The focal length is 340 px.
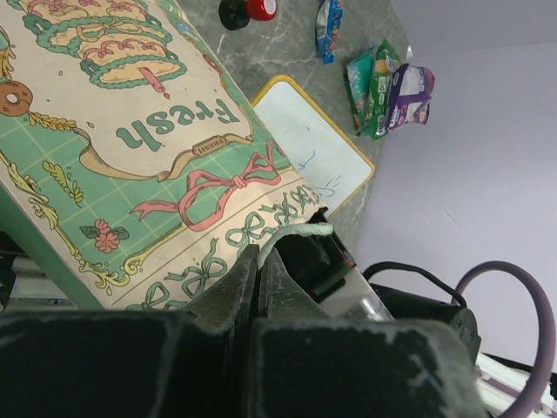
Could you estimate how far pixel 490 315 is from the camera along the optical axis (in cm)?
74.3

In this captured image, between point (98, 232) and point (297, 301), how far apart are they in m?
0.14

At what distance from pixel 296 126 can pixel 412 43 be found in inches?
29.09

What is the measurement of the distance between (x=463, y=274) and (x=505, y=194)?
20.9 cm

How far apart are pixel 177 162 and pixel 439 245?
2.623 ft

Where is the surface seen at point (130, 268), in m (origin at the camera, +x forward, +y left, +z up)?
(0.179, 0.078, -0.030)

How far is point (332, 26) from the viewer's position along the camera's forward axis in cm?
61.5

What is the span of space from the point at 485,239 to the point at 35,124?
2.848ft

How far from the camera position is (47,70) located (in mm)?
188

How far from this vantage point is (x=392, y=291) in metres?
0.27

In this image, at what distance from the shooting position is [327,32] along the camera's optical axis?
24.07 inches

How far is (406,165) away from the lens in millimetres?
943

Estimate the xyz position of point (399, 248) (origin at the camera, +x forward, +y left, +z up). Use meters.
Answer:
(0.901, -0.321, -0.099)

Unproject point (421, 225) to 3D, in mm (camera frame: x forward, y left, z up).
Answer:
(879, -373, -38)

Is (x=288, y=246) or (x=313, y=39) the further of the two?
(x=313, y=39)

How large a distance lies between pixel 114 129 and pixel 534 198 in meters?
0.87

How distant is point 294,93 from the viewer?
398 millimetres

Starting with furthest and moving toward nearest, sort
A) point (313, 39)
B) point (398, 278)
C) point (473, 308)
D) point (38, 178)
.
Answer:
point (398, 278) → point (473, 308) → point (313, 39) → point (38, 178)

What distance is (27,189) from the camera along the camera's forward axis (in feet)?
0.57

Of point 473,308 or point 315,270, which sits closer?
point 315,270

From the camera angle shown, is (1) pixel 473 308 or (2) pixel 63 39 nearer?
(2) pixel 63 39

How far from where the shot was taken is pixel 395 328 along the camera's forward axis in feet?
0.11

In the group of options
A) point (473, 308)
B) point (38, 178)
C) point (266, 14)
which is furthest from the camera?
point (473, 308)
